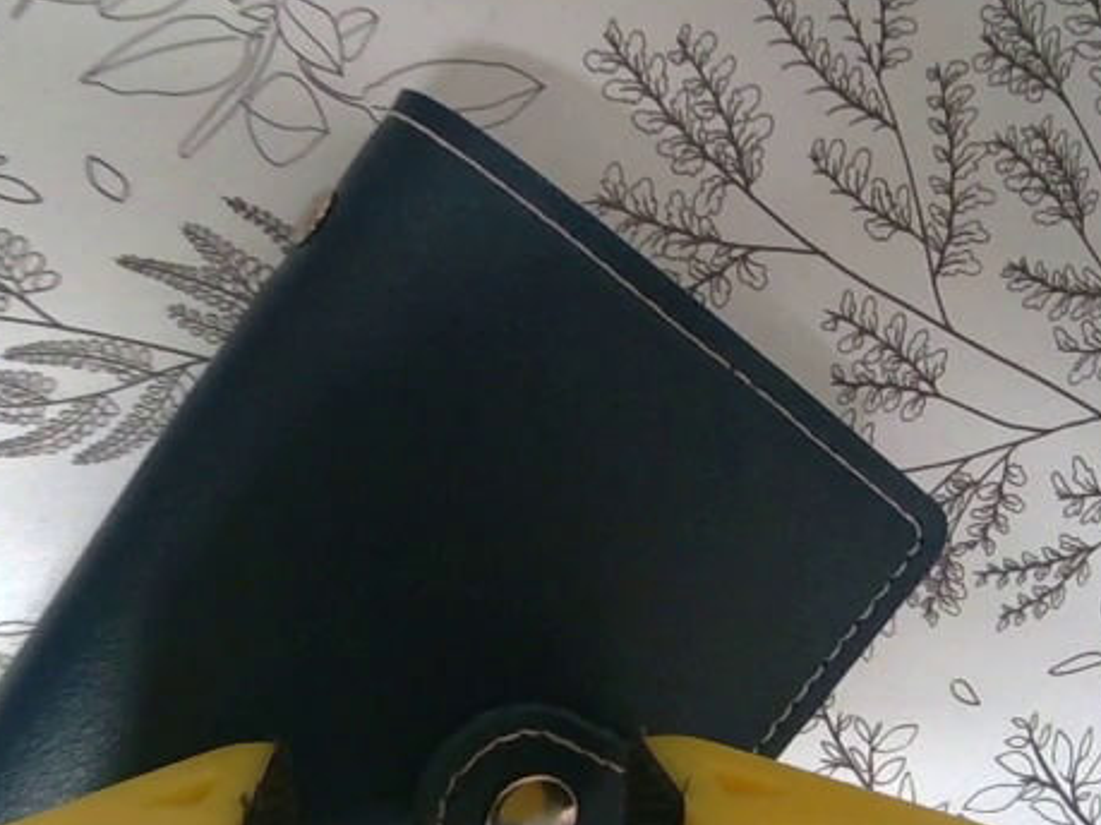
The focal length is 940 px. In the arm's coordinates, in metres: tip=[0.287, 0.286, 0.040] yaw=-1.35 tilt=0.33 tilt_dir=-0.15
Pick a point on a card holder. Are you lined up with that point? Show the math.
Card holder: at (495, 548)
Where the gripper would land: (455, 749)
Gap right in the picture ≈ 0.005 m
Gap up in the picture ≈ 0.021 m
Picture right, in the arm's axes = (cos(yaw), sin(yaw)) = (cos(-1.35), sin(-1.35)) = (0.219, -0.976)
Picture up, in the arm's axes = (-sin(yaw), cos(yaw)) = (0.976, 0.219)
Move = gap right × picture right + gap up × picture up = 0.005 × (0.219, -0.976) + 0.021 × (0.976, 0.219) = (0.022, 0.000) m
Goal = tip + move = (0.287, 0.286) + (0.022, 0.000) = (0.309, 0.286) m
Length of the move = √(0.022² + 0.000²) = 0.022 m
Lined up (within 0.02 m)? 0.022 ≥ 0.02, so no
